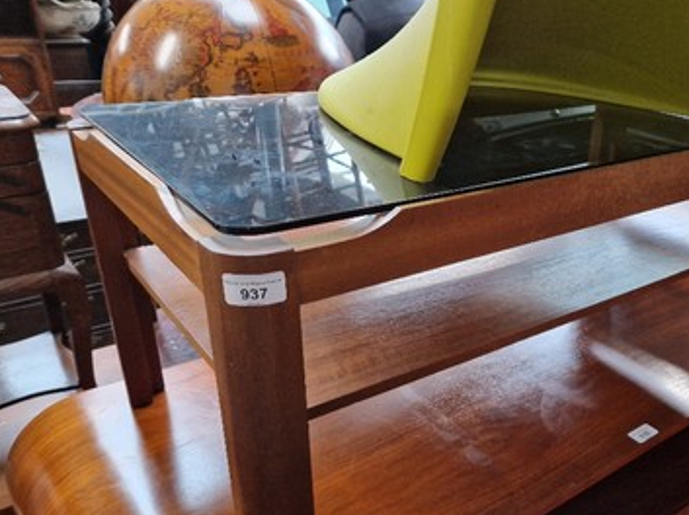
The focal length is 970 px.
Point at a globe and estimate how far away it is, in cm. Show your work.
Location: (219, 41)
Edge pixels: (106, 49), (336, 32)
Size in the image = sqrt((336 - 106)^2 + (49 - 32)^2) = 231 px
Physical size ≈ 40.4 cm
Depth = focal length * physical size / size in the image = 970 * 40.4 / 231 = 169.6 cm
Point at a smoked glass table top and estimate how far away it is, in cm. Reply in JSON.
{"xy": [358, 174], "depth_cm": 107.0}
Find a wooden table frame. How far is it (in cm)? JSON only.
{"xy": [383, 260], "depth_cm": 97.2}
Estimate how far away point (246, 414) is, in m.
0.940
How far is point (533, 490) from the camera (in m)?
1.260
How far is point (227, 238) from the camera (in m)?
0.904
